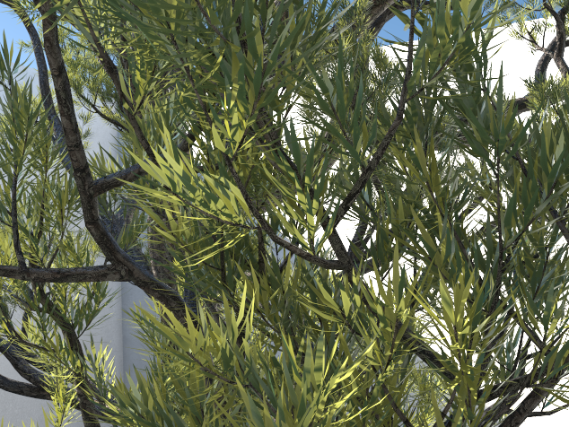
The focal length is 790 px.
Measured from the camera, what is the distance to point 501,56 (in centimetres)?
487

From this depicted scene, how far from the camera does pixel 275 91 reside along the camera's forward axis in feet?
0.80

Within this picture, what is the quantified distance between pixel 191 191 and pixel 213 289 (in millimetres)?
118

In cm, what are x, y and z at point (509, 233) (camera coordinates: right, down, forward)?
(9, 1, 30)

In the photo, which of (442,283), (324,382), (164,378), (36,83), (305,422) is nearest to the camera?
(305,422)

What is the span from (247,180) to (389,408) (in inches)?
4.6

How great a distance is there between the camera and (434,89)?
0.34 metres

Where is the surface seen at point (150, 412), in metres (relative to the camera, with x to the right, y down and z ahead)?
(-0.06, 0.08, 0.33)

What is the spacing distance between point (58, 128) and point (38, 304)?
1630 millimetres

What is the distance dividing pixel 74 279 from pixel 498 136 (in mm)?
260

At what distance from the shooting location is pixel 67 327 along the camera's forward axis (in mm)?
576

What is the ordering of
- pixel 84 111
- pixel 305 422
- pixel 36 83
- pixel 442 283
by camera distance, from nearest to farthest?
pixel 305 422 < pixel 442 283 < pixel 36 83 < pixel 84 111

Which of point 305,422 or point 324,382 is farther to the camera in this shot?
point 324,382

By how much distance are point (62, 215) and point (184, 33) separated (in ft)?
0.95

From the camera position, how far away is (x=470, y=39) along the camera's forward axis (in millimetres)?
305

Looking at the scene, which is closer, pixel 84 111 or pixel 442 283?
pixel 442 283

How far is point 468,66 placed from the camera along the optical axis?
310 mm

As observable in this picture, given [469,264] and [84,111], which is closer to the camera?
[469,264]

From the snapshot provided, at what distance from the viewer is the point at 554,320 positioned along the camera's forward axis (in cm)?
32

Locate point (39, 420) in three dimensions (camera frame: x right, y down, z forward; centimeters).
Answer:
(-166, 139, 521)

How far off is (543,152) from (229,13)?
0.41ft

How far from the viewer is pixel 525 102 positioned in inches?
68.9

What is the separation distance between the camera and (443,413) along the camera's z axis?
29 centimetres
